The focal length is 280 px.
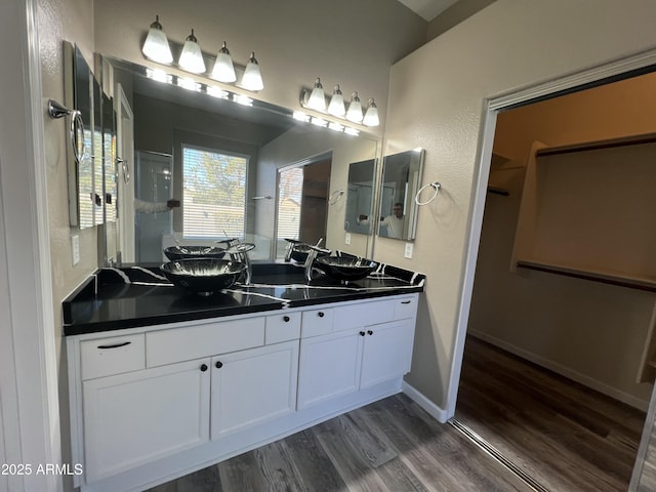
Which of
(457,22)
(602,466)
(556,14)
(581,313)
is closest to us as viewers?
(556,14)

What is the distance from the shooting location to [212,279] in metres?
1.39

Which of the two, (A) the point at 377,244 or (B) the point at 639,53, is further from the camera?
(A) the point at 377,244

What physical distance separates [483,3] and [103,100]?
2.47 m

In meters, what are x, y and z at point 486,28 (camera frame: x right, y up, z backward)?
(0.94, 1.30, -1.69)

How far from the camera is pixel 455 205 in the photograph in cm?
185

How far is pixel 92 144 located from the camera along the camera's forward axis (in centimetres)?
122

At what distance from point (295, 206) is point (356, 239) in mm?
636

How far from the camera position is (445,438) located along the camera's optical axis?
1806mm

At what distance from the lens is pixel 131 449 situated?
124 cm

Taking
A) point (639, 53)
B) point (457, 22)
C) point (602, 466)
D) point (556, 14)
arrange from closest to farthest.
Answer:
point (639, 53)
point (556, 14)
point (602, 466)
point (457, 22)

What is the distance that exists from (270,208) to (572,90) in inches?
72.9

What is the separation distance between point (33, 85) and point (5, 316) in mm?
651

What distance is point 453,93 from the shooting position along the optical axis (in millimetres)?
1880

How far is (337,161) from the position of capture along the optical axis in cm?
238

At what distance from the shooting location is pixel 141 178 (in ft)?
5.41

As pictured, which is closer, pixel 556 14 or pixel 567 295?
pixel 556 14

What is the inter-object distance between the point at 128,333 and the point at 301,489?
1126mm

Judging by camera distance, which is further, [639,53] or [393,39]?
[393,39]

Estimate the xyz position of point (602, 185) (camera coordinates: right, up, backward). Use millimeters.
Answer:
(2373, 528, -2449)

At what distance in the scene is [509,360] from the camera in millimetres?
2869

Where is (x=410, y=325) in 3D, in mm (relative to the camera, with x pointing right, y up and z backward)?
(613, -590, -2102)

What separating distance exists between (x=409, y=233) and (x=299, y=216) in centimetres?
88
